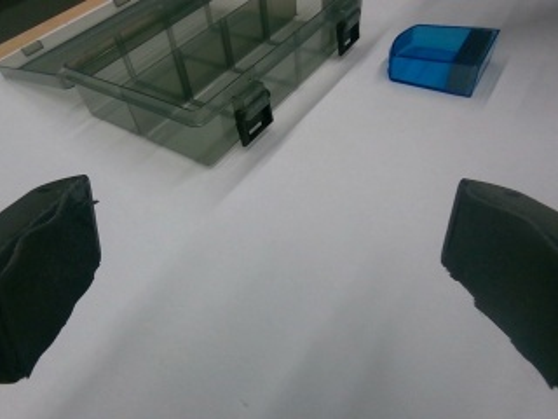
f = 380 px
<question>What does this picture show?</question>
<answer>Two dark gripper fingers reach over a white surface that holds an open, smoky translucent compartment box and a small blue translucent object.</answer>
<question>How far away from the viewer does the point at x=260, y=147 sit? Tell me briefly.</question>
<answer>Roughly 235 mm.</answer>
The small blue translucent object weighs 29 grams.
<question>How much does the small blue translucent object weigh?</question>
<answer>29 grams</answer>
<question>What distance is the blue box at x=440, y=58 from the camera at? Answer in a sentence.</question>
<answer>I'd estimate 266 mm.</answer>
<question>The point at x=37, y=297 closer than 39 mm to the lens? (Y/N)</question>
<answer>N</answer>
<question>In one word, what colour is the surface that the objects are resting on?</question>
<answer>White</answer>
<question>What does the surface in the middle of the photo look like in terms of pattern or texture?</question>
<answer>It is plain and smooth, with only soft shadows across it.</answer>
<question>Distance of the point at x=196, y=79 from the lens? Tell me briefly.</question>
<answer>Looks like 269 mm.</answer>
